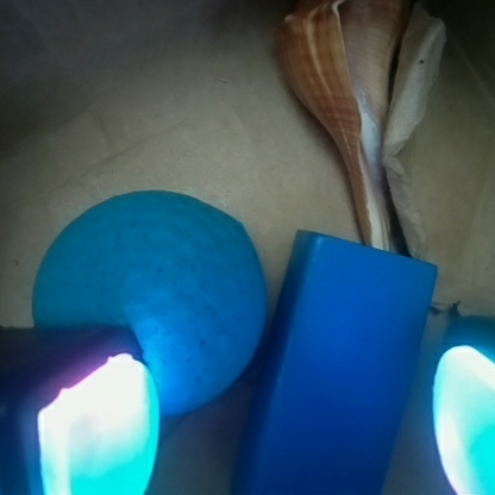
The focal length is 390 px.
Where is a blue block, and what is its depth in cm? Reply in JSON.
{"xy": [355, 301], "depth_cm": 7.8}
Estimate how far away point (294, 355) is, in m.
0.075
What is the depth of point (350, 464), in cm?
7.6
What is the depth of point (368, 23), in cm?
8.1
